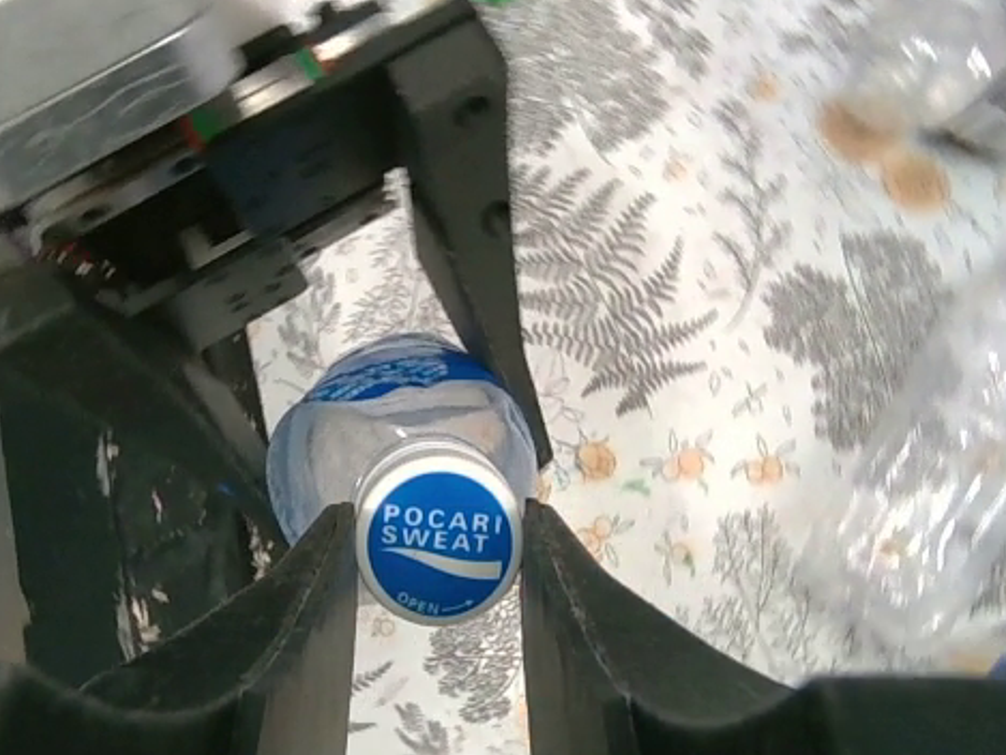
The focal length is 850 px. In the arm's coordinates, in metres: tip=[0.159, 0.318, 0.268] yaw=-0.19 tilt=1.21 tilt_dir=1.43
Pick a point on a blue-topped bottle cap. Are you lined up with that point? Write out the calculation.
Blue-topped bottle cap: pixel (438, 513)
Going straight down, the gripper lands at: (443, 523)
Gap right in the picture ≈ 0.000 m
Gap up in the picture ≈ -0.001 m
Picture right, in the arm's axes = (cos(yaw), sin(yaw)) = (cos(-0.19), sin(-0.19)) = (0.982, -0.189)
Picture up, in the arm's axes = (-sin(yaw), cos(yaw)) = (0.189, 0.982)
Move = gap right × picture right + gap up × picture up = 0.000 × (0.982, -0.189) + (-0.001) × (0.189, 0.982) = (0.000, -0.001) m
Goal = tip + move = (0.159, 0.318) + (0.000, -0.001) = (0.159, 0.317) m
Distance to move = √(0.000² + (-0.001)²) = 0.001 m
Lined up (within 0.02 m)? 0.001 < 0.02, so yes
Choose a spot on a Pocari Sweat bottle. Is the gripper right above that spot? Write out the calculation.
Pocari Sweat bottle: pixel (415, 410)
Going straight down, the gripper lands at: (443, 523)
Gap right in the picture ≈ -0.011 m
Gap up in the picture ≈ 0.032 m
Picture right, in the arm's axes = (cos(yaw), sin(yaw)) = (cos(-0.19), sin(-0.19)) = (0.982, -0.189)
Picture up, in the arm's axes = (-sin(yaw), cos(yaw)) = (0.189, 0.982)
Move = gap right × picture right + gap up × picture up = -0.011 × (0.982, -0.189) + 0.032 × (0.189, 0.982) = (-0.005, 0.034) m
Goal = tip + move = (0.159, 0.318) + (-0.005, 0.034) = (0.154, 0.352) m
Distance to move = √((-0.005)² + 0.034²) = 0.034 m
Lined up (within 0.02 m)? 0.034 ≥ 0.02, so no
